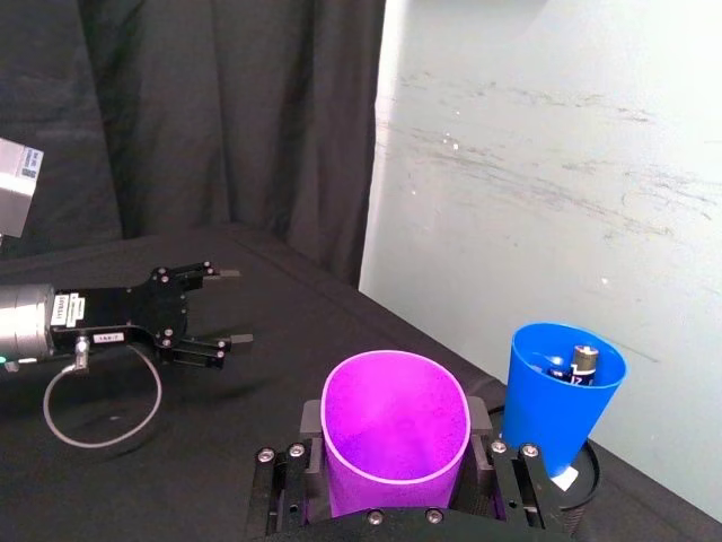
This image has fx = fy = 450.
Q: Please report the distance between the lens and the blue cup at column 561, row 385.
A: ~9.2 inches
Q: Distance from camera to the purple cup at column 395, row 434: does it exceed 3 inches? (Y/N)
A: Y
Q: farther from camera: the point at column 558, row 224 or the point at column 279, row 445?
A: The point at column 558, row 224
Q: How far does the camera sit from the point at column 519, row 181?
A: ~29.5 inches
